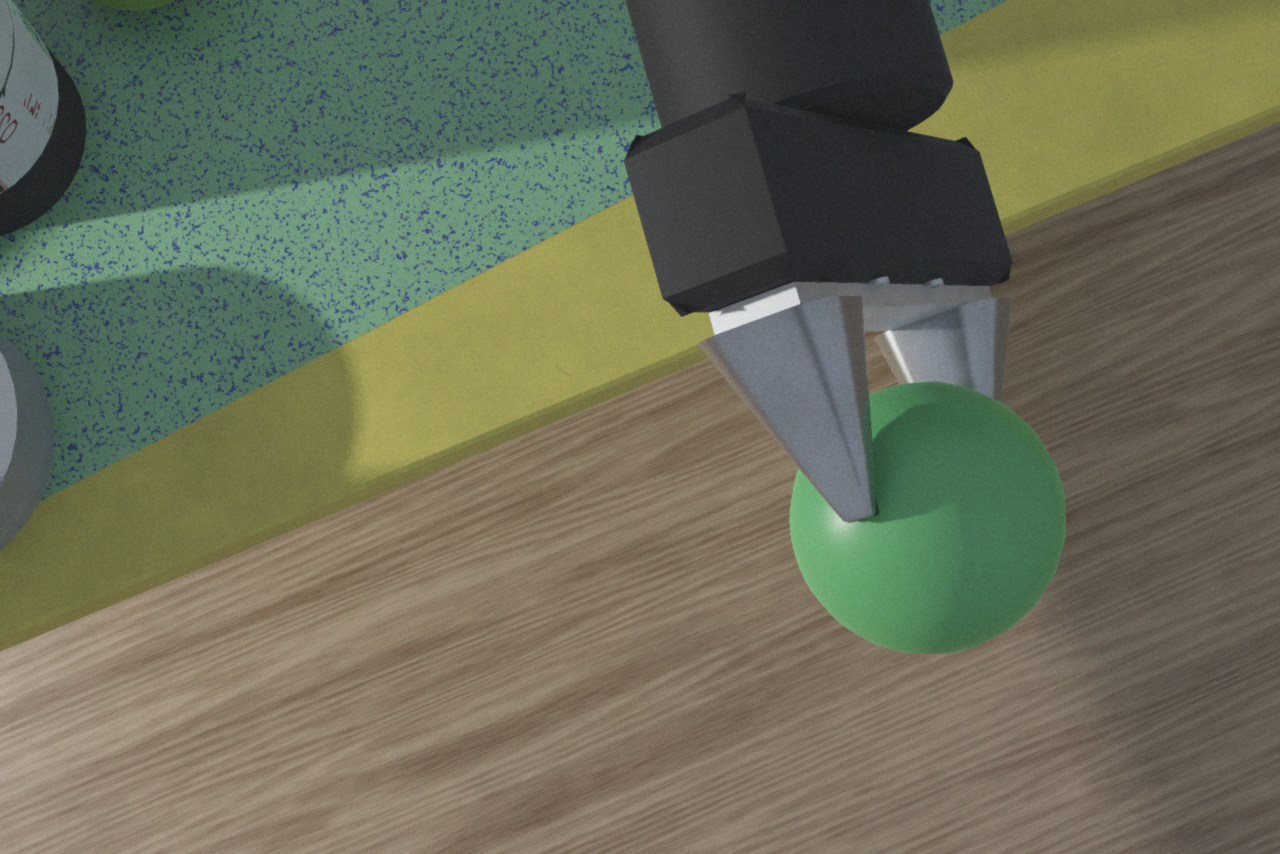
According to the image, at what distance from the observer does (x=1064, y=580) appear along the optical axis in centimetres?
139.3

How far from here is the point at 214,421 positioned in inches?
29.14

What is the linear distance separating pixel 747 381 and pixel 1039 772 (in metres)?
1.018

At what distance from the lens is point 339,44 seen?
0.768 m

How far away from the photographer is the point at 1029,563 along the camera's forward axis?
1.433 feet

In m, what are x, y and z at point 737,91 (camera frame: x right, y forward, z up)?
(0.023, 0.441, 0.079)

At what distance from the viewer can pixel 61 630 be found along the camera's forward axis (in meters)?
1.372

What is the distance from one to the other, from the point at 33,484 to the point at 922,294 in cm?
39.6

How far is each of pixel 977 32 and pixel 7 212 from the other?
39.5 cm

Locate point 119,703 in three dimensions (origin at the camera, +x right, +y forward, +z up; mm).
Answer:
(-377, 1364, -200)

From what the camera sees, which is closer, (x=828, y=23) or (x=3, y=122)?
(x=828, y=23)

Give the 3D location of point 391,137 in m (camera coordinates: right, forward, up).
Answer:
(-0.100, 0.761, 0.117)

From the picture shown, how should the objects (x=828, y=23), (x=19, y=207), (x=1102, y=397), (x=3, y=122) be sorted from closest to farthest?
(x=828, y=23), (x=3, y=122), (x=19, y=207), (x=1102, y=397)

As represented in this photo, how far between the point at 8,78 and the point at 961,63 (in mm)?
371

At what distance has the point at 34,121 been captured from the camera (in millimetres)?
698

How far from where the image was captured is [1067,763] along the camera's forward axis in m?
1.370

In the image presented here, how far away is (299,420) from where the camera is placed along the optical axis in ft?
2.431

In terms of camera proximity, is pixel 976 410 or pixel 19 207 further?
pixel 19 207

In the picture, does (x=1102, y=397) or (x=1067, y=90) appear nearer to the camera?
(x=1067, y=90)

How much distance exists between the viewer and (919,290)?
470 mm

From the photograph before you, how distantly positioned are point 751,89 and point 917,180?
0.059m

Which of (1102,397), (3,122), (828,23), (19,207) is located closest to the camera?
(828,23)

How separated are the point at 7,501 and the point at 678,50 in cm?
36.9
